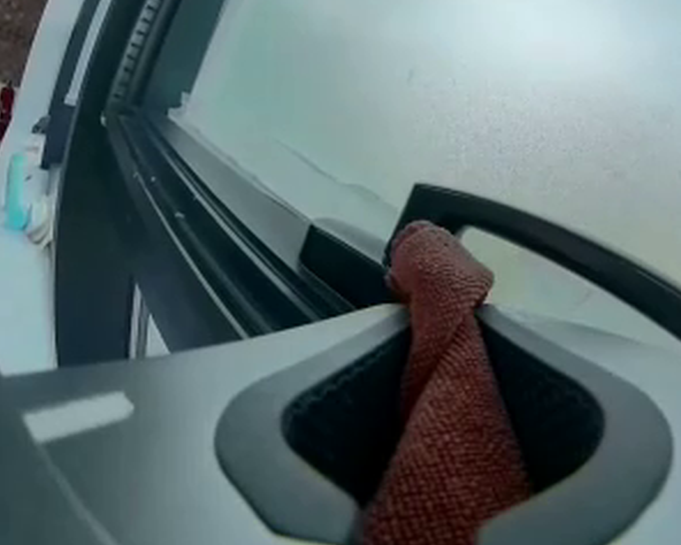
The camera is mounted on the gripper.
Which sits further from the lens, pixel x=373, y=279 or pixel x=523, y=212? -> pixel x=373, y=279
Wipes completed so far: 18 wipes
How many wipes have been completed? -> 18 wipes
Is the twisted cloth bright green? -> No, it's a reddish colour.
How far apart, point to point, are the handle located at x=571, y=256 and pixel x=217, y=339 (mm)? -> 146
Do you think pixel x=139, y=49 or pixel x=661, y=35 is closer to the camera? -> pixel x=661, y=35
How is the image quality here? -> The picture is rather soft and blurry, with a pale glare across the upper part.
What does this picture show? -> A twisted reddish textured cloth runs through a dark-edged opening in the gripper toward a black handle, with a pale cloudy surface behind it.
